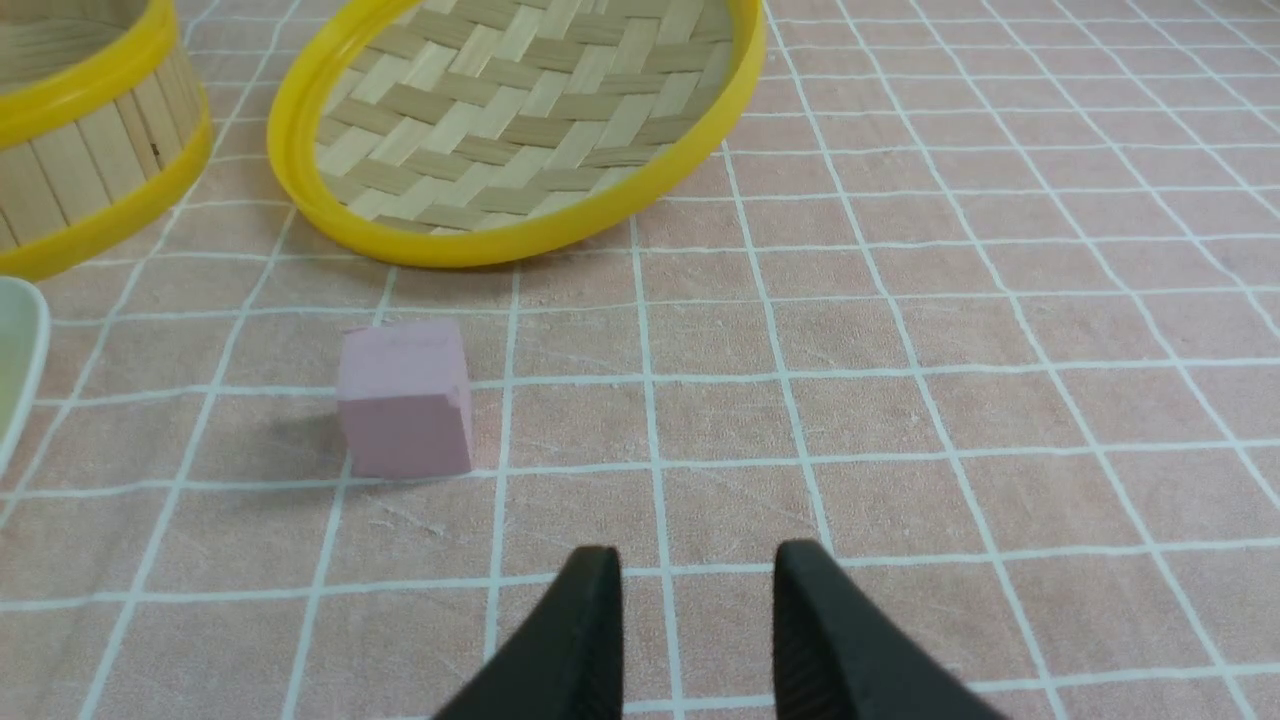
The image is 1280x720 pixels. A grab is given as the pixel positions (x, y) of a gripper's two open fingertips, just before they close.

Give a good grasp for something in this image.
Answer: [[321, 426], [508, 412]]

